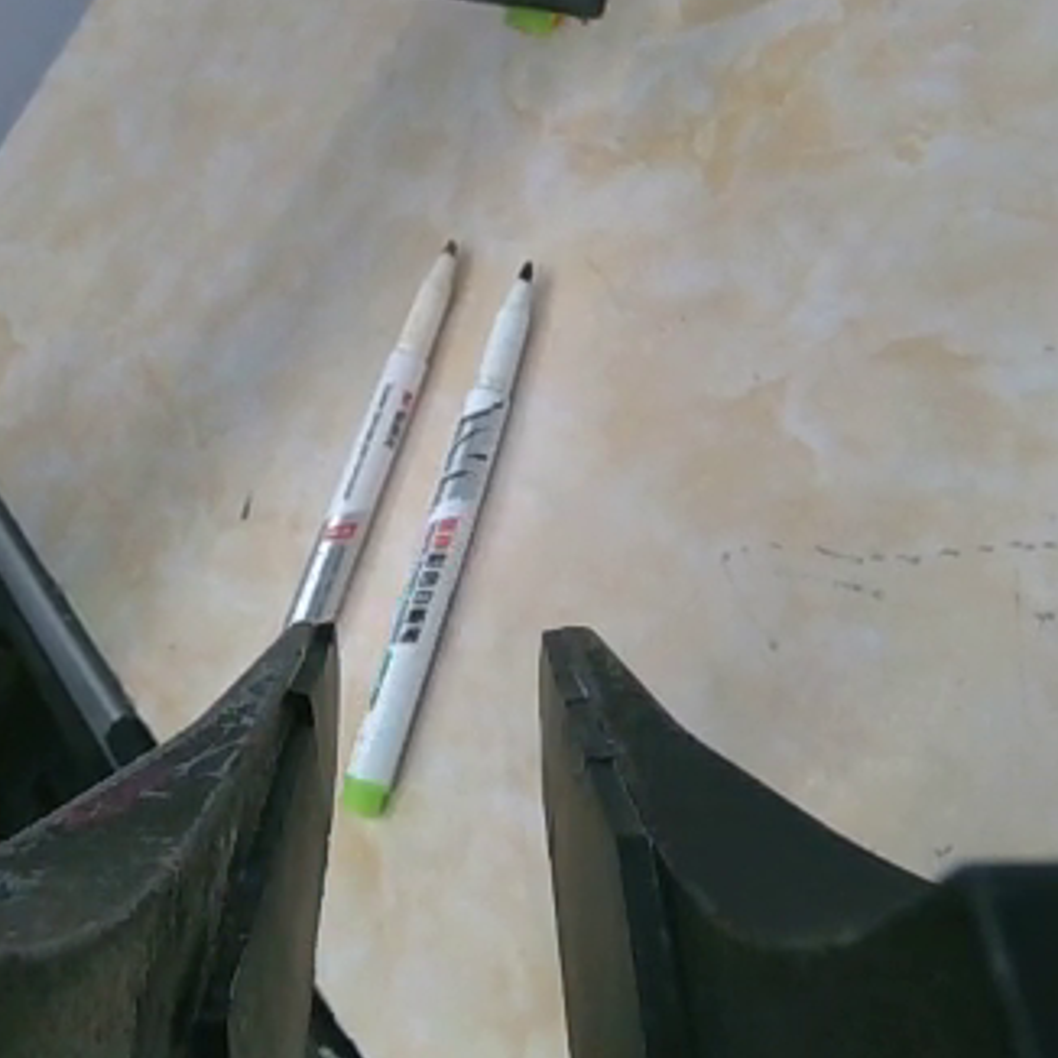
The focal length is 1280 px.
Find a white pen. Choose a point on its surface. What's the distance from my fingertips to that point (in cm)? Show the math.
Where the fingertips would meet: pixel (441, 676), depth ≈ 14.9 cm
White pen: pixel (468, 462), depth ≈ 29.8 cm
Forward = object depth − fingertip depth = 29.8 − 14.9 = 14.9 cm
Right of the fingertips ≈ 0.3 cm
Down from the fingertips ≈ -3.0 cm
Total distance = √(forward² + right² + down²) = √(14.9² + 0.3² + (-3.0)²) = 15.2 cm
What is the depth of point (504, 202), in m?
0.328
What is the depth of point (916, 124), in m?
0.258
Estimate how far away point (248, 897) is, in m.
0.091
